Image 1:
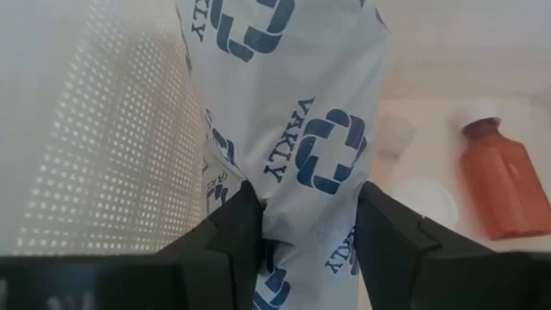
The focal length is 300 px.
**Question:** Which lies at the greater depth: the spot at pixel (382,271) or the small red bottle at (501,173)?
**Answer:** small red bottle at (501,173)

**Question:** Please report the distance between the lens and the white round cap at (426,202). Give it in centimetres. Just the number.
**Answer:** 23.8

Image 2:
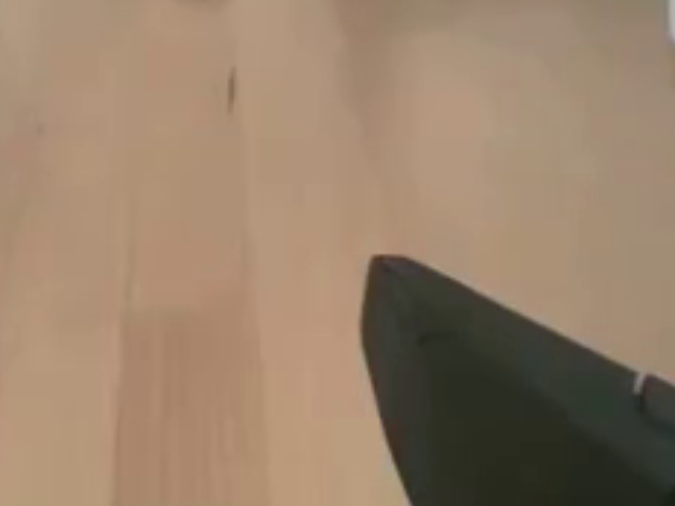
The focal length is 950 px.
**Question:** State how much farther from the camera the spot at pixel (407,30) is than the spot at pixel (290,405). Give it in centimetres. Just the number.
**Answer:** 12.9

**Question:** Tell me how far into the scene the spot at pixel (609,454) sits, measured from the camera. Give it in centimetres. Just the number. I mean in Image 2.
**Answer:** 7.4

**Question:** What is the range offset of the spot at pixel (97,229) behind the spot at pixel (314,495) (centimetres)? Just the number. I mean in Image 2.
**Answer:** 8.4

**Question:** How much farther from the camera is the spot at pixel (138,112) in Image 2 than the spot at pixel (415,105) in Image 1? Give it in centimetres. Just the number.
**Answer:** 13.7

